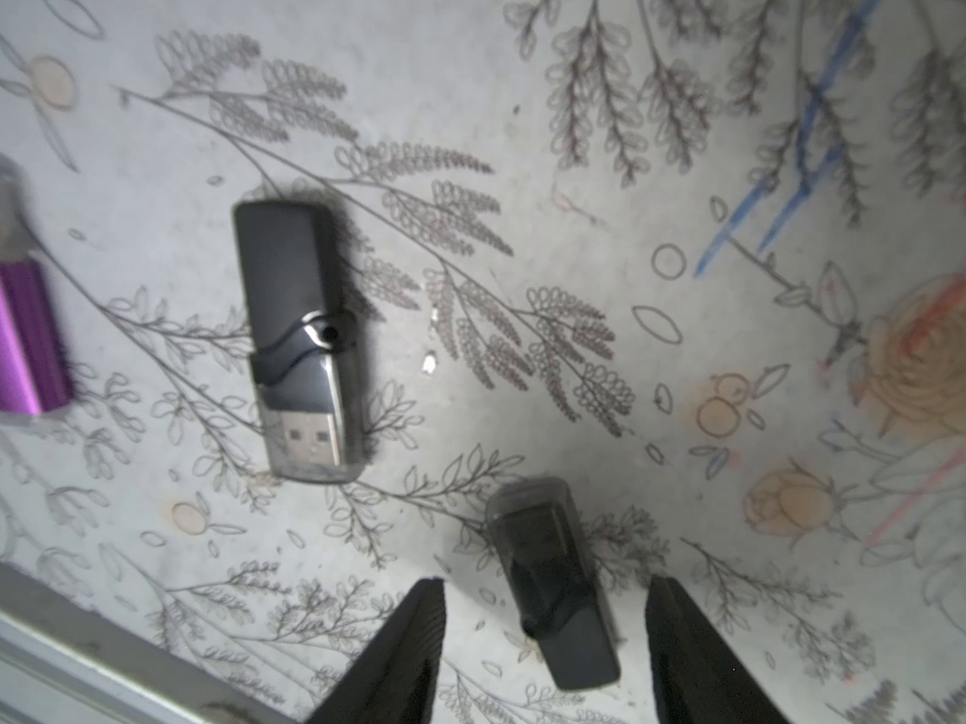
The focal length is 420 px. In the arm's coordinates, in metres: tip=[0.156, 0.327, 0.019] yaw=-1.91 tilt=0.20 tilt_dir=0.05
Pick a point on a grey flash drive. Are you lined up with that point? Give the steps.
Grey flash drive: at (286, 235)
Going straight down, the gripper lands at: (548, 600)
Error right in the picture: about -0.049 m
Error up in the picture: about 0.075 m
Picture right, in the arm's axes = (cos(yaw), sin(yaw)) = (cos(-1.91), sin(-1.91)) = (-0.333, -0.943)
Picture up, in the arm's axes = (-sin(yaw), cos(yaw)) = (0.943, -0.333)
Move = error right * picture right + error up * picture up = -0.049 * (-0.333, -0.943) + 0.075 * (0.943, -0.333) = (0.087, 0.021) m
Target = tip + move = (0.156, 0.327) + (0.087, 0.021) = (0.243, 0.348) m
Length of the move = sqrt(0.087^2 + 0.021^2) = 0.089 m
Lined up (within 0.02 m)? 0.089 >= 0.02, so no
